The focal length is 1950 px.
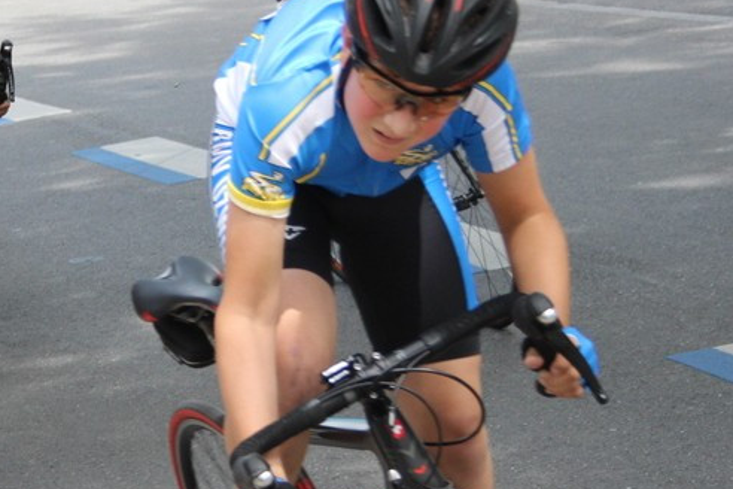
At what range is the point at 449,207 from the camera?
3.84m

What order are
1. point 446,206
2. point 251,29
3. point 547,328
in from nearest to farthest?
point 547,328 < point 446,206 < point 251,29

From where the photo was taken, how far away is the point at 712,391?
5928 mm

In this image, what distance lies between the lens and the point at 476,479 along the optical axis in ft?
12.1

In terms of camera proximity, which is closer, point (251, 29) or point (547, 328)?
point (547, 328)

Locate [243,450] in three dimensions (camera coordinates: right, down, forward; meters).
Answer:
(-0.20, 0.33, 3.14)

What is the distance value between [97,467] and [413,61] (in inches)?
124

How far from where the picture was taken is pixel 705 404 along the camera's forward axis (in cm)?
582

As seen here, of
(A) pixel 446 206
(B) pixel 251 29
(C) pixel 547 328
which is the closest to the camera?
(C) pixel 547 328

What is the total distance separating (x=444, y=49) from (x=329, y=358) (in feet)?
2.75

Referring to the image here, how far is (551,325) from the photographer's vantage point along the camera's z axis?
3086 mm

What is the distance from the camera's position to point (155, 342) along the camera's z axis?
7.17 m

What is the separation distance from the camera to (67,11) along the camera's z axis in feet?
53.9

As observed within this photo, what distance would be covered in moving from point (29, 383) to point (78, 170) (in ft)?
11.3

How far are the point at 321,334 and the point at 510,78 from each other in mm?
605

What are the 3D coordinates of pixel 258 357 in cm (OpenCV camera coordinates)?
(-18, 19, 329)

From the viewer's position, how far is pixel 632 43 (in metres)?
11.8

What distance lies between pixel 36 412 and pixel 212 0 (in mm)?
9633

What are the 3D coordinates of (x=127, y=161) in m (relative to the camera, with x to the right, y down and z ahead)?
(-1.25, -0.43, 10.17)

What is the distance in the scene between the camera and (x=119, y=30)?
14.9m

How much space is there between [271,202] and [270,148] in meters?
0.10

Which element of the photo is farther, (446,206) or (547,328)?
(446,206)

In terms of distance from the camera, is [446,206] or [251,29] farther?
[251,29]
